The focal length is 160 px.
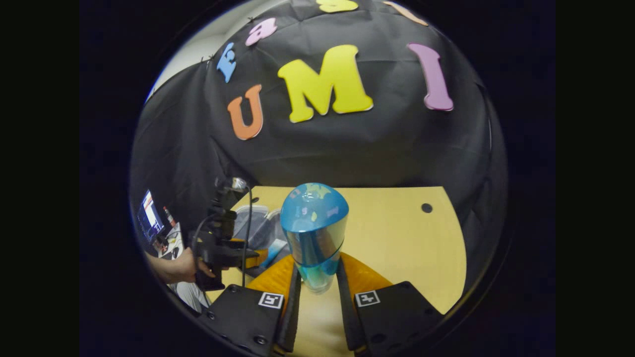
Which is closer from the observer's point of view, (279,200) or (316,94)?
(316,94)

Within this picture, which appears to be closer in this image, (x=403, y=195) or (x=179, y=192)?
(x=403, y=195)

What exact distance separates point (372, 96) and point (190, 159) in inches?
42.31

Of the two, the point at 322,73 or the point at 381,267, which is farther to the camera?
the point at 322,73

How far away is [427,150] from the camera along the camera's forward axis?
532mm

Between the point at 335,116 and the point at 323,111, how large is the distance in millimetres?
55

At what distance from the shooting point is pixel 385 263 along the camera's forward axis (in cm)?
39.2

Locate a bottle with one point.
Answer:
(315,233)

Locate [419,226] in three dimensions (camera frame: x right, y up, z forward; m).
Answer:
(0.343, -0.127, 0.456)

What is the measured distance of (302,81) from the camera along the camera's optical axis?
510 mm

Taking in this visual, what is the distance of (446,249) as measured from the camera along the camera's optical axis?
1.119ft

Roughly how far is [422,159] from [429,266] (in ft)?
1.556

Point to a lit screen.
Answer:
(150, 218)

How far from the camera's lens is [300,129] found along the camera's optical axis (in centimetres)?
65.3

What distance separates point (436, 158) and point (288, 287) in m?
0.724

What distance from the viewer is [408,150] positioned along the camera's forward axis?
22.32 inches

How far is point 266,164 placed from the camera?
0.844 m

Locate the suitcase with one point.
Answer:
[258,226]

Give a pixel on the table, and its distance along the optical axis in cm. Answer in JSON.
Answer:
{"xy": [397, 233], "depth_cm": 47.0}

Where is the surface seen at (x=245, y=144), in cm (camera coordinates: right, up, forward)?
(-39.8, 31.2, 80.8)

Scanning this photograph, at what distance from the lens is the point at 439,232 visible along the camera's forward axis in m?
0.403
